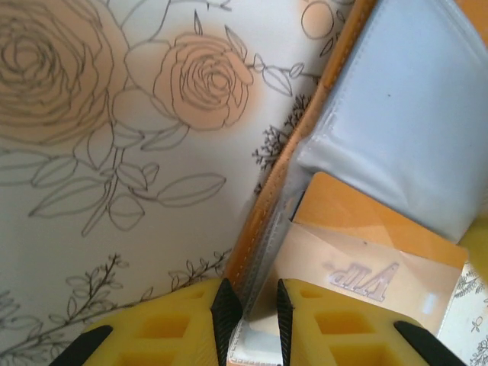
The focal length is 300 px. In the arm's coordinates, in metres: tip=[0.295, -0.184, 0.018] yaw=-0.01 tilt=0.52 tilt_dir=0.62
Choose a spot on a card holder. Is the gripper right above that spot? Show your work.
Card holder: at (291, 165)
Going straight down, the gripper lands at: (250, 289)
Error right in the image ≈ 0.018 m
Error up in the image ≈ 0.039 m
Image right, in the arm's axes = (cos(yaw), sin(yaw)) = (cos(-0.01), sin(-0.01)) = (1.000, -0.010)
Image up, in the arm's axes = (-sin(yaw), cos(yaw)) = (0.010, 1.000)
Move = error right · image right + error up · image up = 0.018 · (1.000, -0.010) + 0.039 · (0.010, 1.000) = (0.018, 0.039) m
Target = tip + move = (0.295, -0.184) + (0.018, 0.039) = (0.313, -0.145) m
Length of the move = √(0.018² + 0.039²) = 0.043 m
Lined up (within 0.02 m)? 0.043 ≥ 0.02, so no
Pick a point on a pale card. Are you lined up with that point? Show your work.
Pale card: at (358, 274)
Going straight down, the gripper lands at: (250, 289)
Error right in the image ≈ 0.041 m
Error up in the image ≈ -0.001 m
Image right, in the arm's axes = (cos(yaw), sin(yaw)) = (cos(-0.01), sin(-0.01)) = (1.000, -0.010)
Image up, in the arm's axes = (-sin(yaw), cos(yaw)) = (0.010, 1.000)
Move = error right · image right + error up · image up = 0.041 · (1.000, -0.010) + (-0.001) · (0.010, 1.000) = (0.041, -0.001) m
Target = tip + move = (0.295, -0.184) + (0.041, -0.001) = (0.336, -0.185) m
Length of the move = √(0.041² + (-0.001)²) = 0.041 m
Lined up (within 0.02 m)? 0.041 ≥ 0.02, so no
